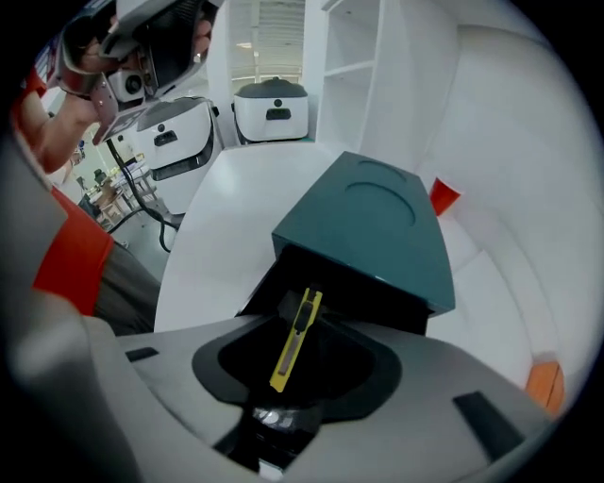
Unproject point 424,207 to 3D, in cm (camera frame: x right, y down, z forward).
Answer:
(14.0, -3.9, 13.4)

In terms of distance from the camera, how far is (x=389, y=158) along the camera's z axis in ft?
0.907

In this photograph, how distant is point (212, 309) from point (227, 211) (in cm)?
15.1

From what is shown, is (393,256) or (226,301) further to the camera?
(226,301)

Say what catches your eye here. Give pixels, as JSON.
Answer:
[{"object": "yellow utility knife", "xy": [295, 340]}]

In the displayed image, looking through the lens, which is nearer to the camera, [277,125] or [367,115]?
[367,115]

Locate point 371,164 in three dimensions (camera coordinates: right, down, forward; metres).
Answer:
(0.107, -0.120, 0.197)

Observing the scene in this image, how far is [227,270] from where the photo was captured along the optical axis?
0.152 m

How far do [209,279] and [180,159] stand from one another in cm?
100.9

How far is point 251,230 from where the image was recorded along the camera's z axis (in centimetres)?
19.0

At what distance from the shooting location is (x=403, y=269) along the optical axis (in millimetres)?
86

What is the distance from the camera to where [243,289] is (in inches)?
5.51

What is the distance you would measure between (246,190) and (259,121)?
0.794 m

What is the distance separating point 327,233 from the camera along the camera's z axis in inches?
4.10

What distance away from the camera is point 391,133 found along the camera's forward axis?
231 millimetres

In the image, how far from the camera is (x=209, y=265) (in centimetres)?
15.4

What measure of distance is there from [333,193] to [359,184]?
0.042 m

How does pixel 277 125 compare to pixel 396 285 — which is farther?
pixel 277 125
